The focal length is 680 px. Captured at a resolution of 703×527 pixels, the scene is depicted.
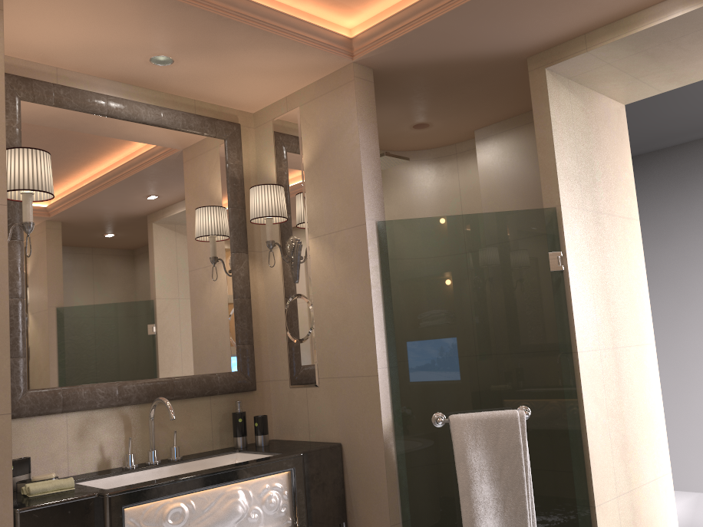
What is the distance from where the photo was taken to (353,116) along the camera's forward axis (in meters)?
2.97

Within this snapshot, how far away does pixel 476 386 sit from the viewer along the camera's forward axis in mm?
6107

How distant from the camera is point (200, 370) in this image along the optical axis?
306cm

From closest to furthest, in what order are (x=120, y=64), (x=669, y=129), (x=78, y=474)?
(x=78, y=474)
(x=120, y=64)
(x=669, y=129)

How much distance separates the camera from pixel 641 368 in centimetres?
324

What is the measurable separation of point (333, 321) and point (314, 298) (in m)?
0.17

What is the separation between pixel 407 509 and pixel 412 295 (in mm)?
2005

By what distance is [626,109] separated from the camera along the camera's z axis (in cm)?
433

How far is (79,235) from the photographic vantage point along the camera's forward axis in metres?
2.78

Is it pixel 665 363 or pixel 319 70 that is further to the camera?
pixel 665 363

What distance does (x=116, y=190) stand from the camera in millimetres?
2915

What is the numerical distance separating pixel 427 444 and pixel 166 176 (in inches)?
147

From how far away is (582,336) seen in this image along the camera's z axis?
113 inches

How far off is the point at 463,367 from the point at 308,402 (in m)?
3.29

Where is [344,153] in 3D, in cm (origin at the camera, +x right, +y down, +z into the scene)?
(-3, -48, 300)

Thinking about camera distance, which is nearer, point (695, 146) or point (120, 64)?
point (120, 64)

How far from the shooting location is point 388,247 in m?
6.43

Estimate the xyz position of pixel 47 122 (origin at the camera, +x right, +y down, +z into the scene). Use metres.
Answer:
(-1.21, -0.56, 2.76)

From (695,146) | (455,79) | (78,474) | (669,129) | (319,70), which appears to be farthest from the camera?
(695,146)

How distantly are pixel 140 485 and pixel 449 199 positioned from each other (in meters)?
2.67

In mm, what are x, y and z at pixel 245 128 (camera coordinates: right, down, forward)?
(-533, -683, 3468)

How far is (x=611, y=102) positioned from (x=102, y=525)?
297cm

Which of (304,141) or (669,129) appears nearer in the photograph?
(304,141)
